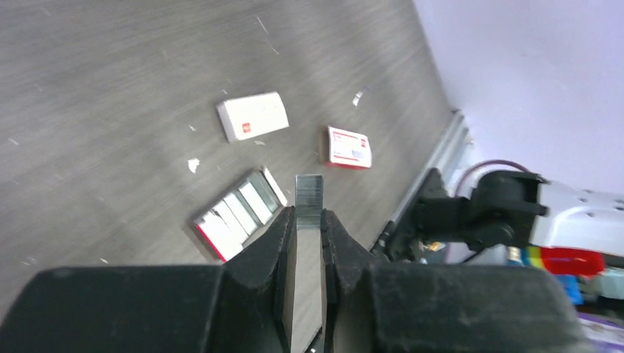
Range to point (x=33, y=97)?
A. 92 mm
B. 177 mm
B
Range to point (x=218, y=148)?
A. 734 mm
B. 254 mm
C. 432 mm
B
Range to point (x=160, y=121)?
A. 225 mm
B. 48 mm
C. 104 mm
A
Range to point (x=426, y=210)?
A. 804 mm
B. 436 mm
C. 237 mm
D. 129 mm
B
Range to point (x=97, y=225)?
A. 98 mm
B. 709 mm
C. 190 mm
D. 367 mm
C
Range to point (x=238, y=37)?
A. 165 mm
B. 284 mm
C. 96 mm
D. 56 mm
B
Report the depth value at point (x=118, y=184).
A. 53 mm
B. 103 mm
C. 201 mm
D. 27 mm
C
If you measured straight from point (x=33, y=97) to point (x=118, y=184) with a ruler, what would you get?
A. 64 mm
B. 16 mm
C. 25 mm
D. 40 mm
A
